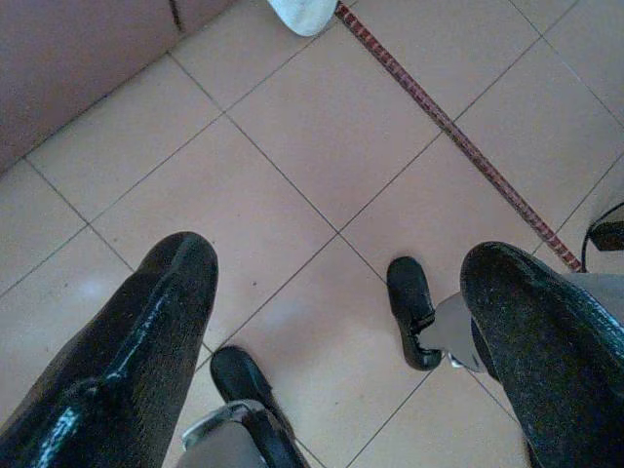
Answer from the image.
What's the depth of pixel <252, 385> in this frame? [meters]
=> 0.630 m or so.
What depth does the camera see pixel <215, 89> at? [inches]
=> Pixel <215, 89> sits about 26.8 in away.
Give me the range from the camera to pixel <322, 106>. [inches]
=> Estimated at 27.7 in.
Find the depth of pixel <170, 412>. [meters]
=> 0.074 m.
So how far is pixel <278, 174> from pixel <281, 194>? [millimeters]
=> Looks like 37 mm.
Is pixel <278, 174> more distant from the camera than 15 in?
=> yes
